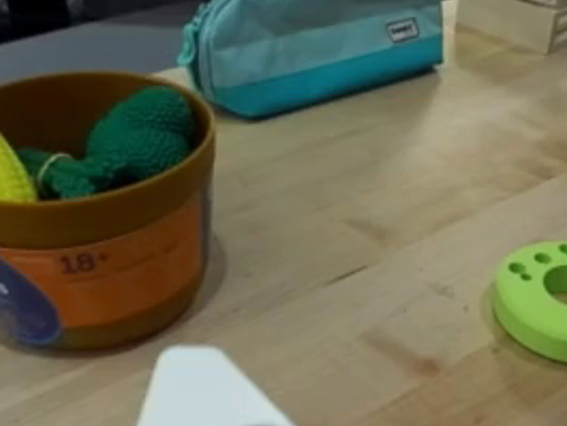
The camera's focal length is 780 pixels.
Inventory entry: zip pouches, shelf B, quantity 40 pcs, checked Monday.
Distance from the surface at (234, 159) to the bucket @ (69, 217) (cm)?
23.3
What depth would a depth sensor at the camera report for the surface at (405, 168) (cm)?
55.1
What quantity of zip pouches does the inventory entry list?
40 pcs
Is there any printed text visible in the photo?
Yes, some printed text can be seen.
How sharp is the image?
Slightly soft and low resolution
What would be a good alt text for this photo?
A brown tub, a teal zip pouch and a green ring-shaped object sit on a pale wooden surface.
Tell which is farther away: the surface at (486, 339) or the bucket @ (69, 217).
surface at (486, 339)
How far into the scene is the surface at (200, 283), counting from the camera (cm)?
44.0
